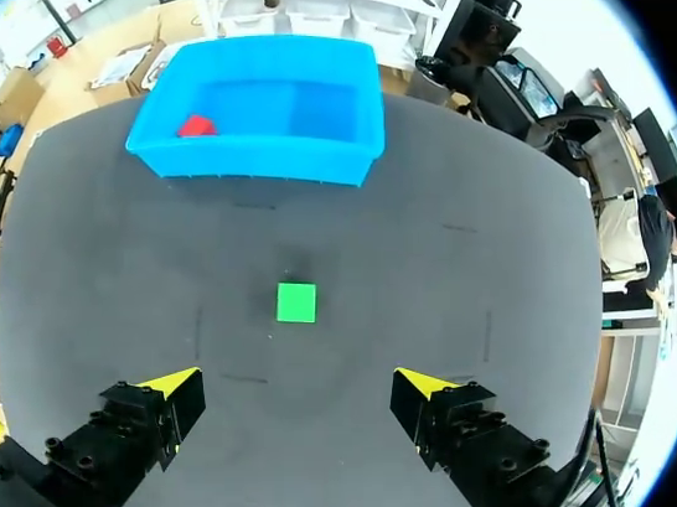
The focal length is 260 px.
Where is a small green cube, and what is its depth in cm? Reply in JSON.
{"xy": [294, 301], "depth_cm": 19.9}
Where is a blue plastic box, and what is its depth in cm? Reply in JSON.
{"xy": [287, 160], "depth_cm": 20.6}
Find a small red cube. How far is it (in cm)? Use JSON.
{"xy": [195, 125], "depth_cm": 21.3}
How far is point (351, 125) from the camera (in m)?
0.247
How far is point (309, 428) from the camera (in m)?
0.214
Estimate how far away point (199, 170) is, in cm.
22.4
